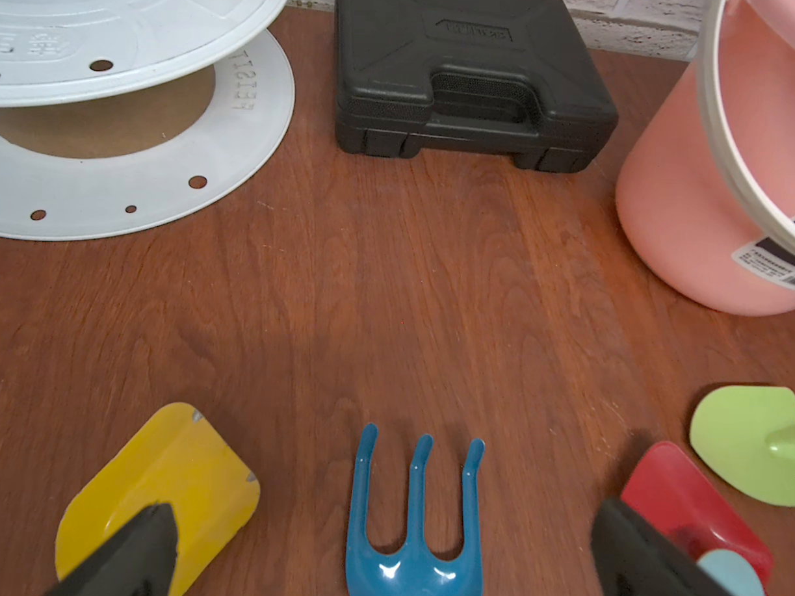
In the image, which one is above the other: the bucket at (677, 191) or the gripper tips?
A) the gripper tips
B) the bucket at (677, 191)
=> B) the bucket at (677, 191)
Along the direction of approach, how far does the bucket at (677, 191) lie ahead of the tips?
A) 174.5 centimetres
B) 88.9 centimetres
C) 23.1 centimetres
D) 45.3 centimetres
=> C) 23.1 centimetres
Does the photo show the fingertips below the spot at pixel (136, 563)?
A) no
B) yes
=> A) no
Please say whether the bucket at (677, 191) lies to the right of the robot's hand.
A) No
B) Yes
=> B) Yes
